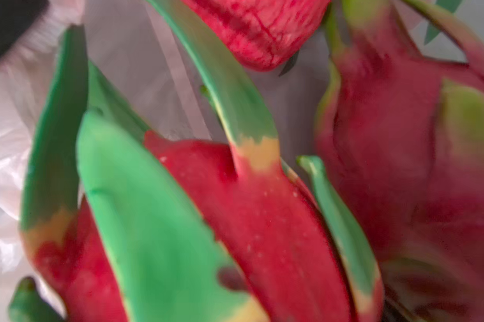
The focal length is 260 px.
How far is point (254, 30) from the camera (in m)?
0.099
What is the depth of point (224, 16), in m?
0.096
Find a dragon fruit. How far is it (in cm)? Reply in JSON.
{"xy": [213, 277], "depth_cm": 6.3}
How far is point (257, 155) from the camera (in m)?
0.073
